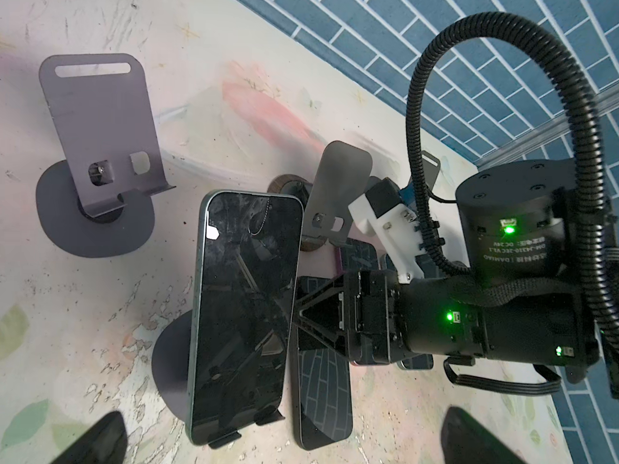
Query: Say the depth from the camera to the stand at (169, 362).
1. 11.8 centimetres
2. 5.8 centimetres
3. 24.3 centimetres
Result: 3
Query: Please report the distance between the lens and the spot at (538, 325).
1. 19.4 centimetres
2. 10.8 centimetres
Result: 1
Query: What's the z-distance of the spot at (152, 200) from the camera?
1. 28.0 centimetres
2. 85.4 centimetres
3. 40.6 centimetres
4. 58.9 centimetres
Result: 1
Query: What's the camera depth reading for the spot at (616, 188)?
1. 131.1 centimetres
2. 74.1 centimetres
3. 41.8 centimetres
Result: 2
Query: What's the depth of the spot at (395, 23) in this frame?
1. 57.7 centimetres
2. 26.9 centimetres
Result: 1
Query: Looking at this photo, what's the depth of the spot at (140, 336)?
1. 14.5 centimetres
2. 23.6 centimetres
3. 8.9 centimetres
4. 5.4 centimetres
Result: 2
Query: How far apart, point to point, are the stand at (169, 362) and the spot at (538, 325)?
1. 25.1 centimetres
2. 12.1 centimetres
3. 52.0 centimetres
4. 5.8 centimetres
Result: 1
